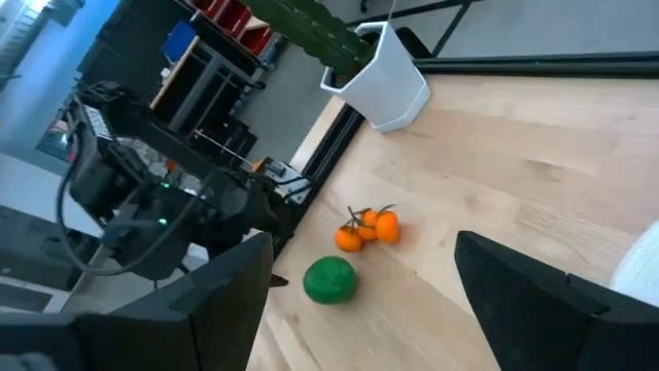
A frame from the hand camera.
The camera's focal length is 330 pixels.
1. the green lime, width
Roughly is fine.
0.08 meters.
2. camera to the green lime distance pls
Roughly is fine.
0.46 meters.
